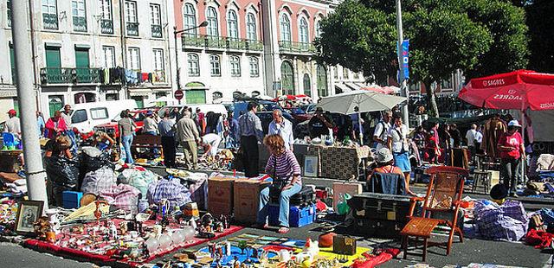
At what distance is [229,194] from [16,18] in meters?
4.61

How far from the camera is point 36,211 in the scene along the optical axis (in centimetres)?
975

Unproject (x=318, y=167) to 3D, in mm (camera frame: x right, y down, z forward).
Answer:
(1071, 850, 14695)

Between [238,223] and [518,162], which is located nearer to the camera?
[238,223]

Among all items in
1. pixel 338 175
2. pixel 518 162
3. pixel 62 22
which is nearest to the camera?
pixel 518 162

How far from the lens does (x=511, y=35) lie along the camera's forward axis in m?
29.3

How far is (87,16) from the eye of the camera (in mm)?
35094

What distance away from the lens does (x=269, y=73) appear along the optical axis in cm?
4850

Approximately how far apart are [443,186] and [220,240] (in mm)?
3496

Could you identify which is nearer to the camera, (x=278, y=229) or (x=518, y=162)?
(x=278, y=229)

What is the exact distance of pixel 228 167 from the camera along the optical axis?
16.8 meters

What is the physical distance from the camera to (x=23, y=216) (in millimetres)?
9875

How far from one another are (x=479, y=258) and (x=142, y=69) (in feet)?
109

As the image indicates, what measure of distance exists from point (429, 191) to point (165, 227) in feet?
13.7

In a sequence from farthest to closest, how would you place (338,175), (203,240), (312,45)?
(312,45)
(338,175)
(203,240)

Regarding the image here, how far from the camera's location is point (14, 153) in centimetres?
1451

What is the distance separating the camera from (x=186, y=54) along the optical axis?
41156 millimetres

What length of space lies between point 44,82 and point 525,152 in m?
27.3

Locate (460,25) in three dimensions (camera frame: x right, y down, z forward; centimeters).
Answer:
(887, -524, 2780)

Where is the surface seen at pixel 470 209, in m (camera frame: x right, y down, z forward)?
(3.38, 1.32, 10.07)

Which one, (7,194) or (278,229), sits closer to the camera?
(278,229)

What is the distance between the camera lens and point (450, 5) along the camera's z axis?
2942cm

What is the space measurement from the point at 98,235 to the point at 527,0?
30.9m
